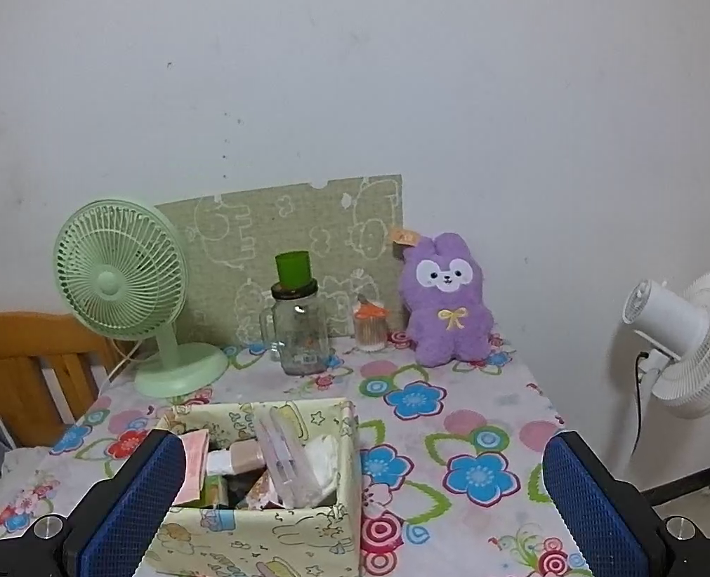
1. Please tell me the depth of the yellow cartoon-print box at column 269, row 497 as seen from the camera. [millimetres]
It's about 324 millimetres away.
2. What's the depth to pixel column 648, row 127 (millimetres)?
About 676 millimetres.
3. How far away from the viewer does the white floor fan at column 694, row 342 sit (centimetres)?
I'd say 59.1 centimetres.
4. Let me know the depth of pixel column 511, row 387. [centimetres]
56.6 centimetres.
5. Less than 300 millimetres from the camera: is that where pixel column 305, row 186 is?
No.
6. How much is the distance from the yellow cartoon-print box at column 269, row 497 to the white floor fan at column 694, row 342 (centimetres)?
That's roughly 73.0 centimetres.
